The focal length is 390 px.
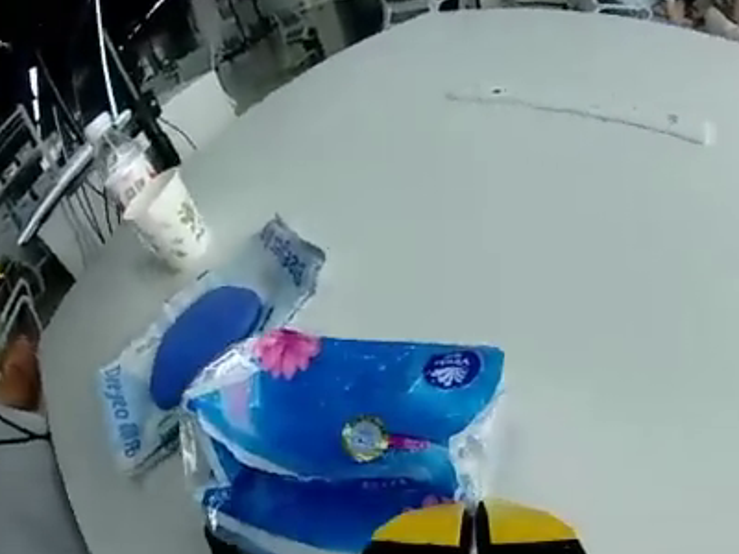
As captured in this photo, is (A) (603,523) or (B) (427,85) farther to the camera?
(B) (427,85)

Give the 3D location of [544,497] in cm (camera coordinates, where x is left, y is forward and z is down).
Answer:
(-6.8, 13.0, 9.1)

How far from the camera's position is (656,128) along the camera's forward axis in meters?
0.271

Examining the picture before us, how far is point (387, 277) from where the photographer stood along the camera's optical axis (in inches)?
9.75

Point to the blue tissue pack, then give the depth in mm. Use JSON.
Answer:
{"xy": [344, 440], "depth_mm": 135}

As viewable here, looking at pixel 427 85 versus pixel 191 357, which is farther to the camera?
pixel 427 85

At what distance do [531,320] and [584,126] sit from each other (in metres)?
0.227

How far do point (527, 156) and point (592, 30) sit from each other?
508 millimetres

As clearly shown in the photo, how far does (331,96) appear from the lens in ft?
1.831

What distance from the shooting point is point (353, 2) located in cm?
299.2

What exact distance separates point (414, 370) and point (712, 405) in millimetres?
141

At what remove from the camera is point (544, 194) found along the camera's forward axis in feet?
0.829

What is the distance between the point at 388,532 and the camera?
0.080 meters

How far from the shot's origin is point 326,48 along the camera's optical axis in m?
3.841

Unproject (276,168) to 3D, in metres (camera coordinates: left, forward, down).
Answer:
(0.111, 0.431, -0.124)

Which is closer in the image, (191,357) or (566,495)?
(566,495)

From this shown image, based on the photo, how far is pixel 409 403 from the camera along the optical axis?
13.3 cm
